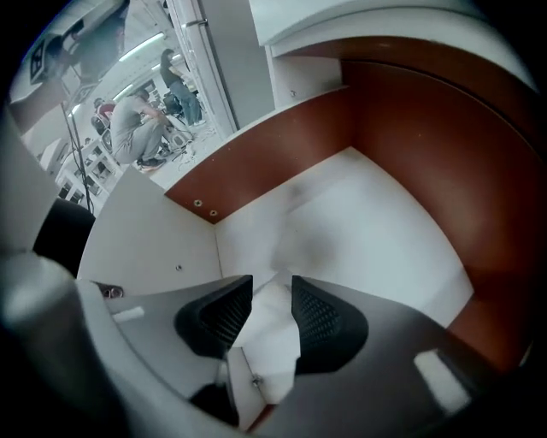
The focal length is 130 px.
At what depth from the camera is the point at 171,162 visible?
3.529 ft

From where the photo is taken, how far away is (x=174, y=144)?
3.834 ft

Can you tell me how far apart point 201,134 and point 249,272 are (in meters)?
1.871

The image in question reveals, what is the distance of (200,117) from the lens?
6.156ft

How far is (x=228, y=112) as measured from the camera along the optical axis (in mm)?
369

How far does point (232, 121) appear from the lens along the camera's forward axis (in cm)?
39.7

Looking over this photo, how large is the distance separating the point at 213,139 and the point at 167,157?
613 millimetres

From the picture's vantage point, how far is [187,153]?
3.366ft

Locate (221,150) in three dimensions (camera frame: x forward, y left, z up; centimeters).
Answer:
(13.8, 6.0, 7.9)

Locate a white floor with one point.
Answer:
(367, 231)

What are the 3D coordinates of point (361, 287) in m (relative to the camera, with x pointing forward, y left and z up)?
(0.131, -0.109, -0.087)

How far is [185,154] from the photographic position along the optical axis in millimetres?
1030

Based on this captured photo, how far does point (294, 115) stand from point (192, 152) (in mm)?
1295

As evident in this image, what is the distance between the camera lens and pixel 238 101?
0.355 m
